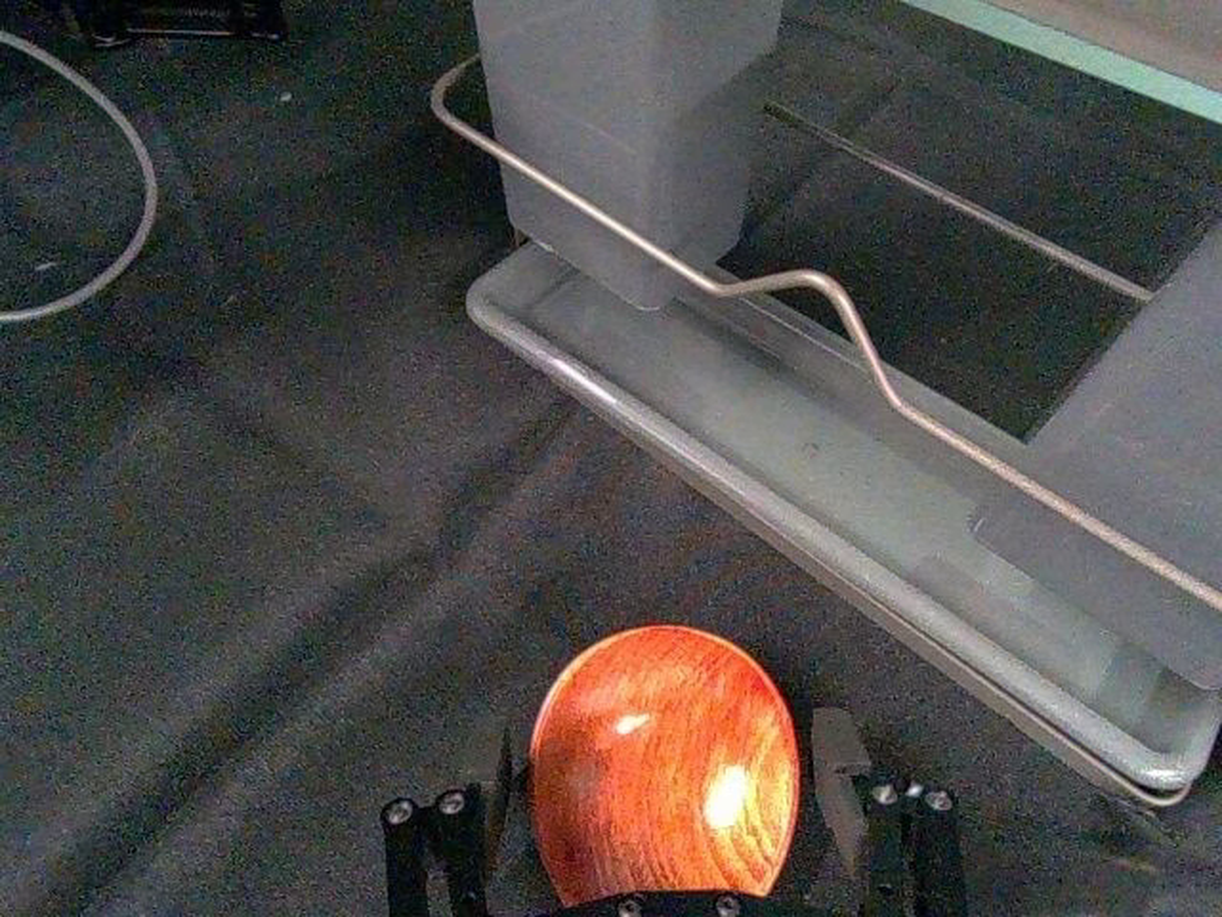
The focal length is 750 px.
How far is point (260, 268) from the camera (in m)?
0.27
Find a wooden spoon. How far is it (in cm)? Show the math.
Pixel: (663, 744)
Edges: (532, 770), (797, 754)
Size in pixels = √((797 − 532)² + (770 − 754)²) = 265 px
Physical size ≈ 5.8 cm
Depth = focal length × physical size ÷ size in pixels = 750 × 5.8 ÷ 265 = 16.4 cm
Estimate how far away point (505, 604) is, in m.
0.21
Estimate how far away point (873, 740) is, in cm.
18.9
